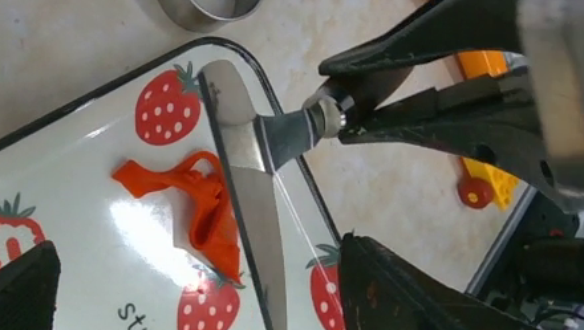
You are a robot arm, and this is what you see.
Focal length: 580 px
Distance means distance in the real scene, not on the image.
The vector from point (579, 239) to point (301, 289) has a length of 0.285 metres.
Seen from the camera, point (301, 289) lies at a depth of 0.426 metres.
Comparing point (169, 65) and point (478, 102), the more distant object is point (169, 65).
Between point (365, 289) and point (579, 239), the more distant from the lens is point (579, 239).
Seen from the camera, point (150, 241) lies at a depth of 0.352 metres.
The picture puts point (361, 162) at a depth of 0.478 metres.
